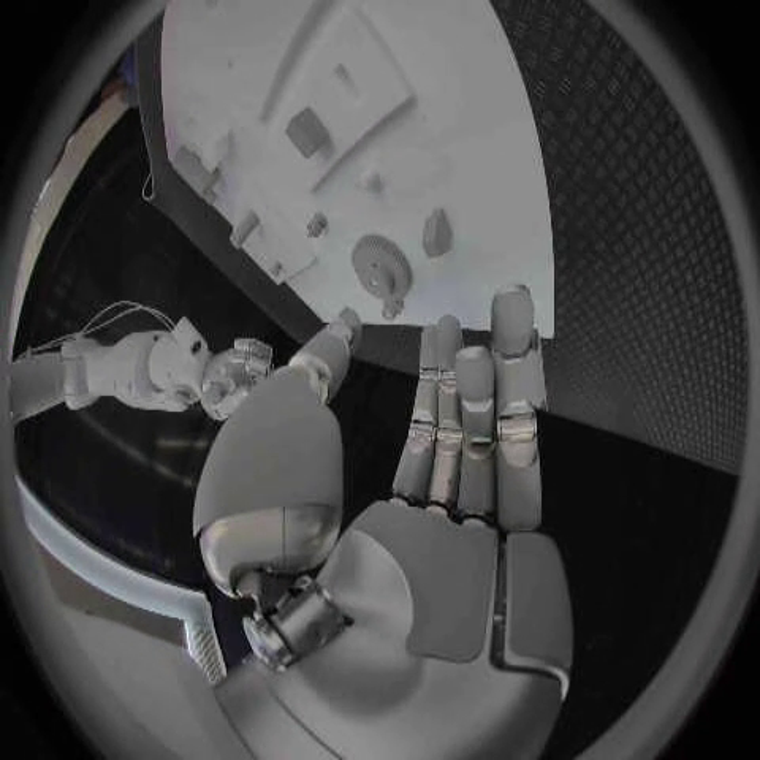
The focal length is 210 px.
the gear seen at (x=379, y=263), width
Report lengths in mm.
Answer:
~60 mm.
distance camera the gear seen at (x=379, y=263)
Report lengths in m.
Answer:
~0.172 m.
